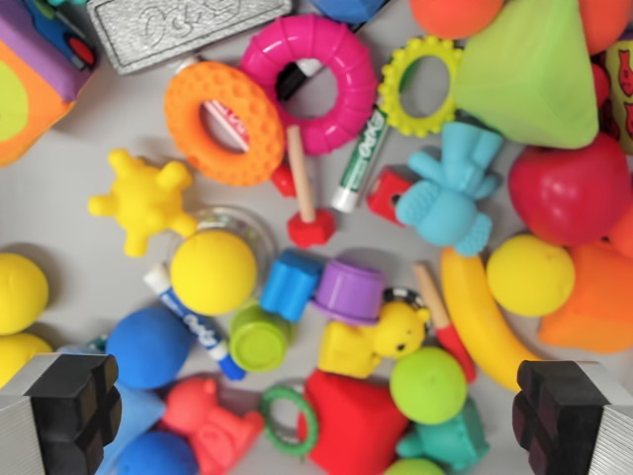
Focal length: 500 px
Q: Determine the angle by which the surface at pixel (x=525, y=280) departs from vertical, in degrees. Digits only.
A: 62
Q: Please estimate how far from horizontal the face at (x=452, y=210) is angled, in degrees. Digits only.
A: 14
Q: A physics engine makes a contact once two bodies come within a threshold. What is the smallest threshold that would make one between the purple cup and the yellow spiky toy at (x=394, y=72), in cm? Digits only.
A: 10.0
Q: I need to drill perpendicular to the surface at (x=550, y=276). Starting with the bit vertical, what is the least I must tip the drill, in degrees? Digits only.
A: 15
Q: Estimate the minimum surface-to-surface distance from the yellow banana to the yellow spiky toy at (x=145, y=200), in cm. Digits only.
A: 18.6
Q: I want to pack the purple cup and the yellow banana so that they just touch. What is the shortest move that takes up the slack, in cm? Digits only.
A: 4.7
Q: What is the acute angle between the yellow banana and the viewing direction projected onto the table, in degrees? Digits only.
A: 34
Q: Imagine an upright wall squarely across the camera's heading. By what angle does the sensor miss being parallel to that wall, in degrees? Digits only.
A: 71
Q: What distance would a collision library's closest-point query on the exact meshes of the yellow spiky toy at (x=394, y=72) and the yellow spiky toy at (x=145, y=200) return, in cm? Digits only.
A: 14.1
